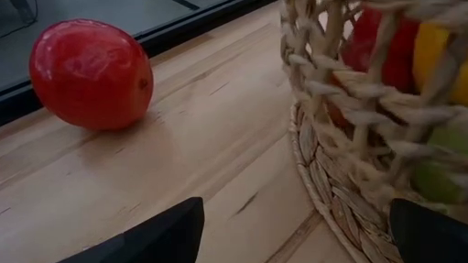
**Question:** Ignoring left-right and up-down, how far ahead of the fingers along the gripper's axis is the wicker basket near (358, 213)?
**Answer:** 7.3 cm ahead.

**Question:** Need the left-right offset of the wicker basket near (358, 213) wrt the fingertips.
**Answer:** From here, 4.3 cm to the right.

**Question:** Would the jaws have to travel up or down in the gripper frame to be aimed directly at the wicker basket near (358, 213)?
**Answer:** It's down in the gripper's frame.

